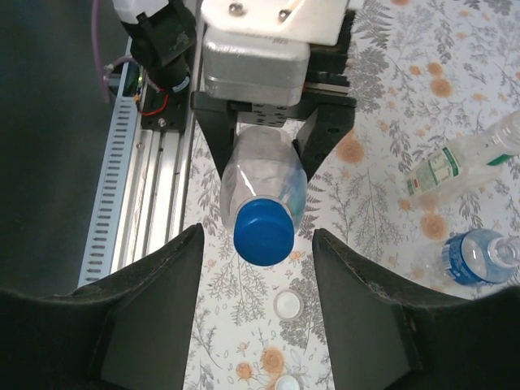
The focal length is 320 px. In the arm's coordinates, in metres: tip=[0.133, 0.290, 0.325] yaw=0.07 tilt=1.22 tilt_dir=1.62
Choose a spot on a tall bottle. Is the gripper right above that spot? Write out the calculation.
Tall bottle: pixel (470, 162)
Spot straight below the gripper: (257, 237)
Offset right in the image ≈ 0.258 m
Offset up in the image ≈ 0.131 m
Image right, in the arm's axes = (cos(yaw), sin(yaw)) = (cos(0.07), sin(0.07)) = (0.998, 0.070)
Image up, in the arm's axes = (-sin(yaw), cos(yaw)) = (-0.070, 0.998)
Move = offset right × image right + offset up × image up = 0.258 × (0.998, 0.070) + 0.131 × (-0.070, 0.998) = (0.248, 0.149) m
New position = tip + move = (0.133, 0.290) + (0.248, 0.149) = (0.381, 0.439) m
Length of the move = √(0.248² + 0.149²) = 0.289 m
Lined up (within 0.02 m)? 0.289 ≥ 0.02, so no
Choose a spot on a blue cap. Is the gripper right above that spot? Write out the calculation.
Blue cap: pixel (264, 229)
Spot straight below the gripper: (257, 237)
Offset right in the image ≈ 0.003 m
Offset up in the image ≈ 0.004 m
Image right, in the arm's axes = (cos(yaw), sin(yaw)) = (cos(0.07), sin(0.07)) = (0.998, 0.070)
Image up, in the arm's axes = (-sin(yaw), cos(yaw)) = (-0.070, 0.998)
Move = offset right × image right + offset up × image up = 0.003 × (0.998, 0.070) + 0.004 × (-0.070, 0.998) = (0.003, 0.004) m
New position = tip + move = (0.133, 0.290) + (0.003, 0.004) = (0.136, 0.294) m
Length of the move = √(0.003² + 0.004²) = 0.005 m
Lined up (within 0.02 m)? 0.005 < 0.02, so yes
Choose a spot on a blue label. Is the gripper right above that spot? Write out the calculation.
Blue label: pixel (456, 266)
Spot straight below the gripper: (257, 237)
Offset right in the image ≈ 0.245 m
Offset up in the image ≈ 0.016 m (as if seen from straight overhead; perspective puts the point's pixel below the landing spot)
Image right, in the arm's axes = (cos(yaw), sin(yaw)) = (cos(0.07), sin(0.07)) = (0.998, 0.070)
Image up, in the arm's axes = (-sin(yaw), cos(yaw)) = (-0.070, 0.998)
Move = offset right × image right + offset up × image up = 0.245 × (0.998, 0.070) + 0.016 × (-0.070, 0.998) = (0.243, 0.033) m
New position = tip + move = (0.133, 0.290) + (0.243, 0.033) = (0.376, 0.323) m
Length of the move = √(0.243² + 0.033²) = 0.245 m
Lined up (within 0.02 m)? 0.245 ≥ 0.02, so no
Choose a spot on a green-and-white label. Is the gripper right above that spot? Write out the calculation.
Green-and-white label: pixel (441, 166)
Spot straight below the gripper: (257, 237)
Offset right in the image ≈ 0.249 m
Offset up in the image ≈ 0.142 m
Image right, in the arm's axes = (cos(yaw), sin(yaw)) = (cos(0.07), sin(0.07)) = (0.998, 0.070)
Image up, in the arm's axes = (-sin(yaw), cos(yaw)) = (-0.070, 0.998)
Move = offset right × image right + offset up × image up = 0.249 × (0.998, 0.070) + 0.142 × (-0.070, 0.998) = (0.239, 0.159) m
New position = tip + move = (0.133, 0.290) + (0.239, 0.159) = (0.372, 0.449) m
Length of the move = √(0.239² + 0.159²) = 0.287 m
Lined up (within 0.02 m)? 0.287 ≥ 0.02, so no
